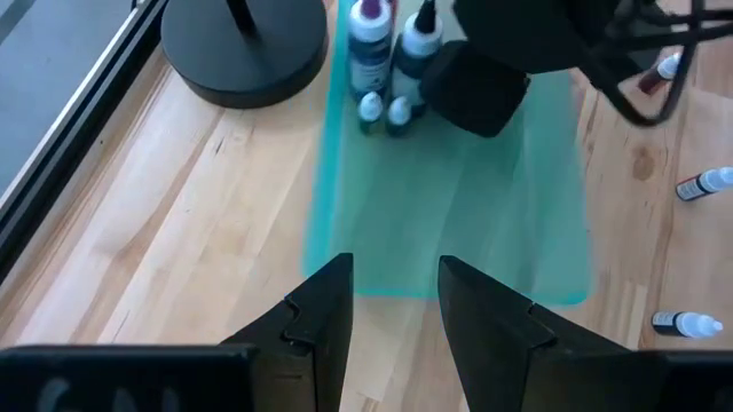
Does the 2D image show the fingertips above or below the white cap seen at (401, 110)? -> The fingertips appear below the white cap seen at (401, 110) in the 2D image.
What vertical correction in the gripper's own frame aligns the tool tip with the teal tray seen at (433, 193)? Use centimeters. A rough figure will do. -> In the gripper frame, the vertical correction needed to align with the teal tray seen at (433, 193) is 4 centimeters down.
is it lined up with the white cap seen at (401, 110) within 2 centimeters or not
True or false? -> False
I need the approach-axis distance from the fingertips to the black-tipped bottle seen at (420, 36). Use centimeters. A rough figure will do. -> Still 19 centimeters.
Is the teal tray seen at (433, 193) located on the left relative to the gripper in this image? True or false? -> False
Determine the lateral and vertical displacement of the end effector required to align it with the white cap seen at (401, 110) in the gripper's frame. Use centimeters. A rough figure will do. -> In the gripper's own frame, pointing the fingers straight at the white cap seen at (401, 110) calls for a shift of 2 centimeters right and 3 centimeters up.
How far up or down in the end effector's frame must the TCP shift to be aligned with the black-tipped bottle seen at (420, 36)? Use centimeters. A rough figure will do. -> The gripper's vertical error to the black-tipped bottle seen at (420, 36), expressed in its own frame, is 8 centimeters up.
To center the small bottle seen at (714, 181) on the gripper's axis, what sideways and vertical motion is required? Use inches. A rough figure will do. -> To line the gripper up with the small bottle seen at (714, 181) in its own frame, it should move 10 inches right and 1 inch down.
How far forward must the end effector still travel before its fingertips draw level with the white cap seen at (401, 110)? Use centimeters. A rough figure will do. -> The white cap seen at (401, 110) is 22 centimeters ahead.
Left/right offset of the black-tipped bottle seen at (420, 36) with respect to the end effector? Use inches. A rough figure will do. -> 1 inch right, approximately.
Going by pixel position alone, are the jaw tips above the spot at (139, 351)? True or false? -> True.
